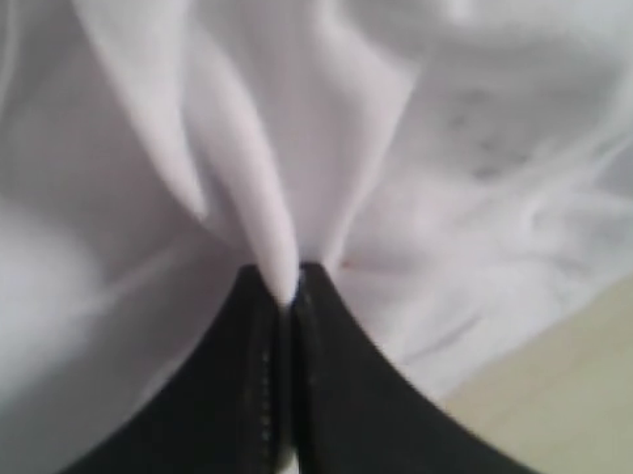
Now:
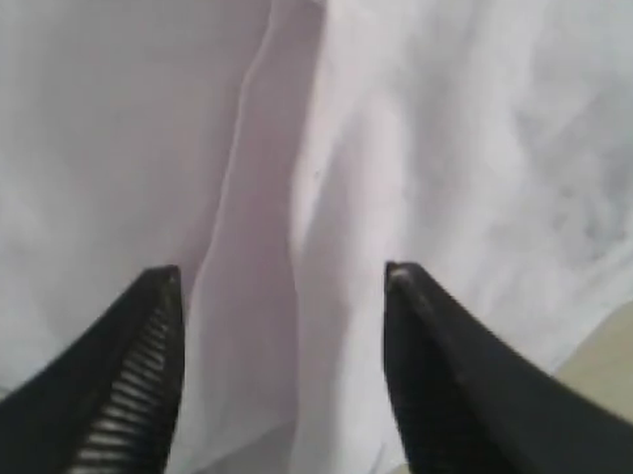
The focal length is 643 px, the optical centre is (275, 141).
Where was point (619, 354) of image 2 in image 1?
[547, 366]
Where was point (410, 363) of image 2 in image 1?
on the gripper
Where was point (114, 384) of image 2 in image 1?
on the gripper
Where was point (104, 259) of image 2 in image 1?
out of view
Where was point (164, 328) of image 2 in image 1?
on the gripper
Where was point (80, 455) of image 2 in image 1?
on the gripper
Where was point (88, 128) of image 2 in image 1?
out of view
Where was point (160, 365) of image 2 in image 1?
on the gripper
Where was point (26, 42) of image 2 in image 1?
out of view
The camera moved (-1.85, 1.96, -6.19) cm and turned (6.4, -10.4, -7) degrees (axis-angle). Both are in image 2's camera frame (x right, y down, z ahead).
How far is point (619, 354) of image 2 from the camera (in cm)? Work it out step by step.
Match in image 1: (547, 366)
Lens distortion: small
With the camera's turn undone = (547, 366) rotated by (-6.4, 10.4, 7) degrees = (677, 523)
Disparity in y = 523 - 354 = 169 px
Pixels from centre = 523 - 141 = 382 px
Depth = (focal length * move down - pixels from centre * move ahead) / disparity = (643 * 1.96 - 382 * (-6.19)) / 169 = (1260.28 - (-2364.58)) / 169 = 3624.86 / 169 = 21.4 cm
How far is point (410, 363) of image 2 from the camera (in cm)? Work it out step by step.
Match in image 1: it moves with the camera, so can't triangulate
Estimated depth ≈ 10.7 cm
